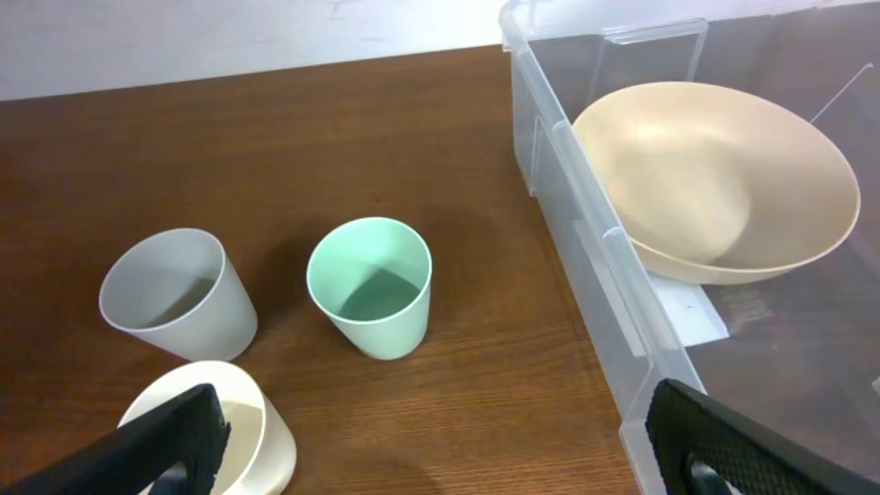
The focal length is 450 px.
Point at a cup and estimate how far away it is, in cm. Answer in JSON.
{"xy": [172, 297], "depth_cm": 32.7}
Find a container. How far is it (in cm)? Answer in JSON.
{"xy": [777, 352], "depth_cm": 30.7}
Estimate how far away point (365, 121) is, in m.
0.48
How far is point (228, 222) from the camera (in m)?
0.41
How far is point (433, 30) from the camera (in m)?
0.54
